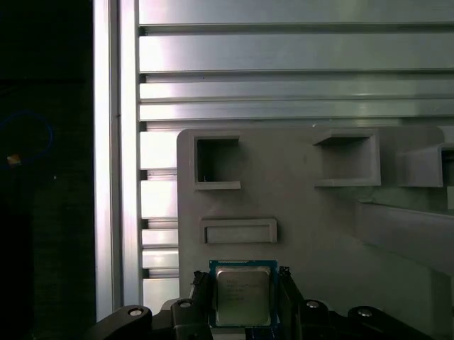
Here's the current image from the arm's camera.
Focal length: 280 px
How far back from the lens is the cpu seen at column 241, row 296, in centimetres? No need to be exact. 15 centimetres
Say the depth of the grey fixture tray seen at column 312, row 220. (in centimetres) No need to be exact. 22 centimetres
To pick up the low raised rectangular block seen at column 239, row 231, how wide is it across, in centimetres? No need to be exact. 2 centimetres
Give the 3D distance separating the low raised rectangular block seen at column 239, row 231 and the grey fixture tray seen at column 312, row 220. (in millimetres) 60 millimetres
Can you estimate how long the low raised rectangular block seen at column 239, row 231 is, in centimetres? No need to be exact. 5 centimetres
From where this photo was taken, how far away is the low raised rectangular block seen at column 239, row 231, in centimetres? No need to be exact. 21 centimetres
